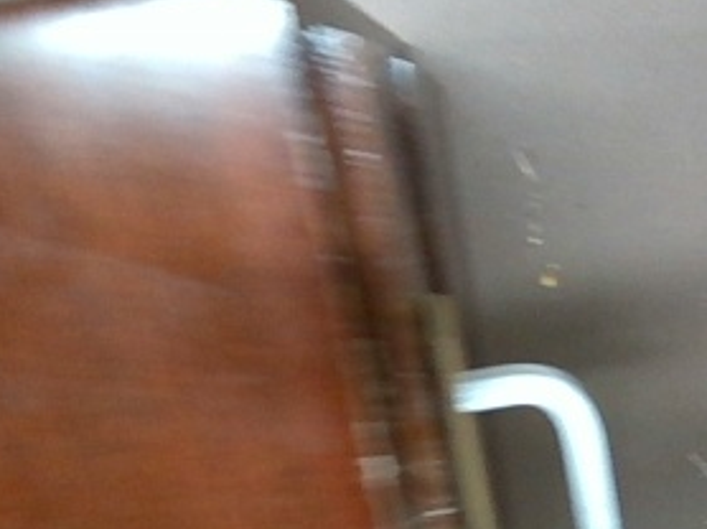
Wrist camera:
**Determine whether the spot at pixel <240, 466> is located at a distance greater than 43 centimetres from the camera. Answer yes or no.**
No

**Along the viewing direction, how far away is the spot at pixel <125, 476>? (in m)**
0.188 metres

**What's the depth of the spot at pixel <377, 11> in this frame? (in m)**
0.375 metres

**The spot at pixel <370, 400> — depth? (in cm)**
18.2 centimetres

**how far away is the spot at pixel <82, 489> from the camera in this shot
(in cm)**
18.9 centimetres

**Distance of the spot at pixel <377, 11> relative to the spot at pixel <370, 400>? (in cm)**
22.6 centimetres

